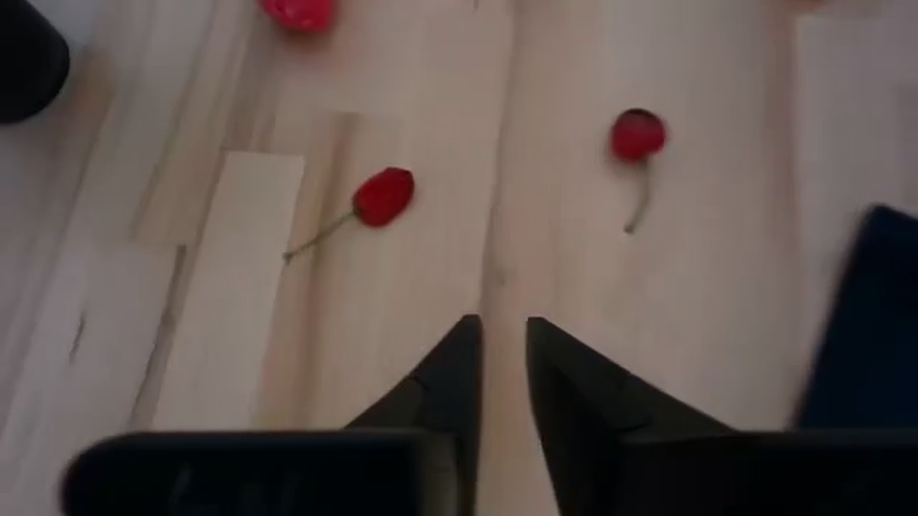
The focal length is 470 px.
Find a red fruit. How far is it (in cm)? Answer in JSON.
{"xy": [639, 129], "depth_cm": 20.3}
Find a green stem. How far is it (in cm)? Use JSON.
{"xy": [336, 224], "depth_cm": 22.0}
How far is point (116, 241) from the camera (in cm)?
22.5
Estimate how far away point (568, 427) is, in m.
0.078
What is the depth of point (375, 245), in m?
0.217
